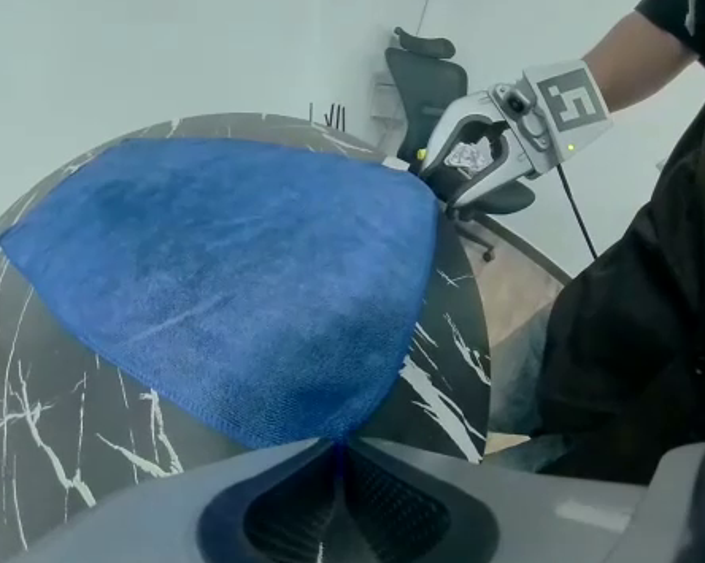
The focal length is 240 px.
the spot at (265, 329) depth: 12.9 cm
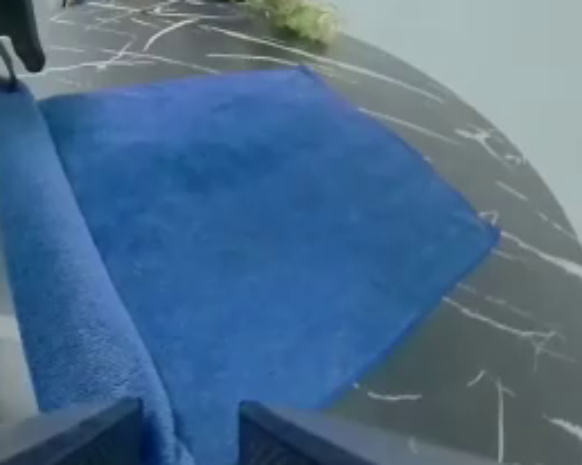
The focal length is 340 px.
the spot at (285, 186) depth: 24.8 cm
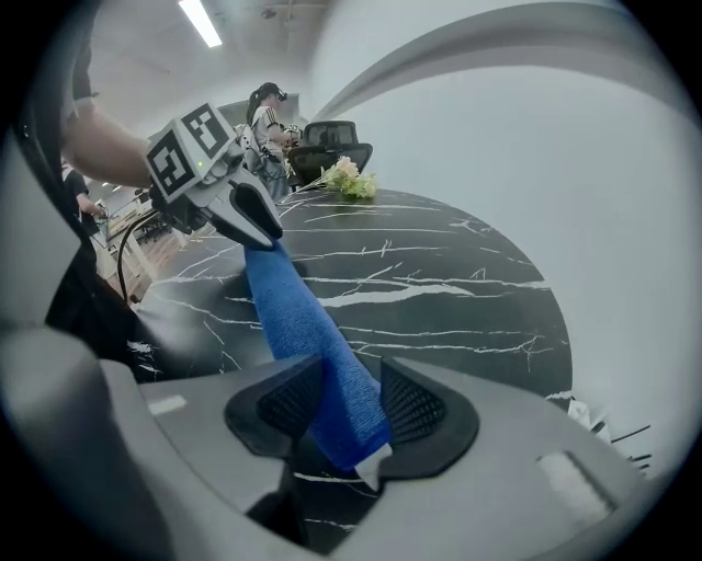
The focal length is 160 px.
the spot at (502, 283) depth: 20.2 cm
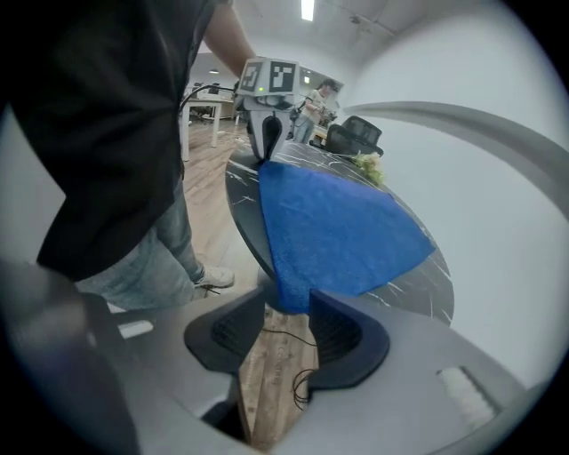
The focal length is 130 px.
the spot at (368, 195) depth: 37.9 cm
